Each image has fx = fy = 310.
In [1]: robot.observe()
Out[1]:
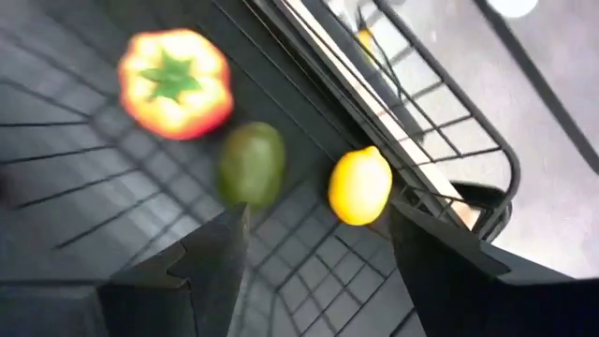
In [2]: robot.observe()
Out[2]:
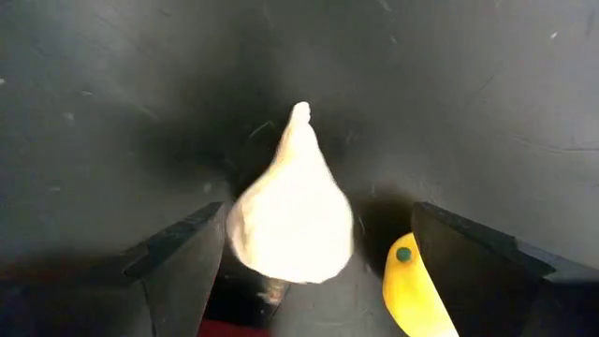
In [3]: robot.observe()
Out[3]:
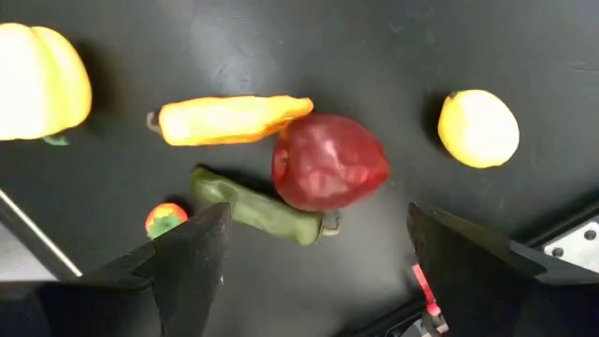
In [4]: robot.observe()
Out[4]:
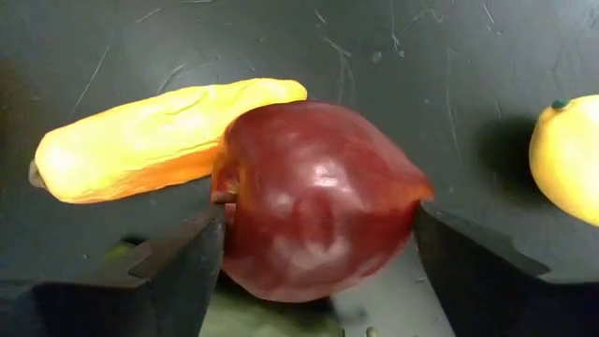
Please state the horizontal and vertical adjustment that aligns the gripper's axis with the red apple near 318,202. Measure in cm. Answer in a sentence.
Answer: Jog 0.4 cm to the left and 1.3 cm up.
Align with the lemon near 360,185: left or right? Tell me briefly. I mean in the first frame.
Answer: Hmm, right.
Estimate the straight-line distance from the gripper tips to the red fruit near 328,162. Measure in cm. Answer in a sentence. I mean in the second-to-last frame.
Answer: It measures 11.1 cm.
